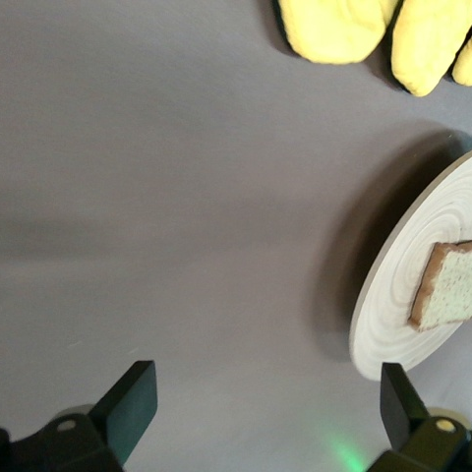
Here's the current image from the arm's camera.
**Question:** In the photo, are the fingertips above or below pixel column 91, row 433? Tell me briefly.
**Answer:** In the photo, the fingertips are above pixel column 91, row 433.

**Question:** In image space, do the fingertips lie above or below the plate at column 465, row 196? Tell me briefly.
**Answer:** The fingertips appear below the plate at column 465, row 196 in the camera image.

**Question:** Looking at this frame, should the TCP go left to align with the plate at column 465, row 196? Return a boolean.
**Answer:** false

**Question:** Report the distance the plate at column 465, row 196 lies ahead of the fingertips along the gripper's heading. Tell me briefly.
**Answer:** About 259 mm.

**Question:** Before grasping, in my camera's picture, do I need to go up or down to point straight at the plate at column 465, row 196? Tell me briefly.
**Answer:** Go up.

